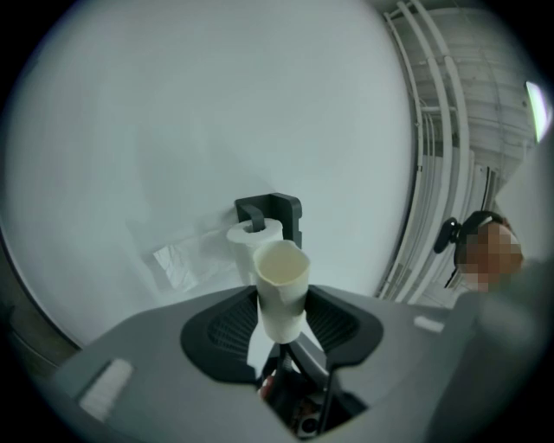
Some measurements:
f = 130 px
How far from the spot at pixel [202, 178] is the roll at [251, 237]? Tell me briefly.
Approximately 0.144 meters.
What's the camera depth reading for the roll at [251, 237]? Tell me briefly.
Roughly 0.187 meters.
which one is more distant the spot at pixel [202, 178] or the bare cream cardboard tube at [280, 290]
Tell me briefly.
It's the spot at pixel [202, 178].
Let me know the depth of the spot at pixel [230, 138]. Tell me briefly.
Maybe 0.212 meters.
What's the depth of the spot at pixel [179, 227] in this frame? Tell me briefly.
Approximately 0.216 meters.
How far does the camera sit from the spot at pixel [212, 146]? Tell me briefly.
Close to 0.204 meters.
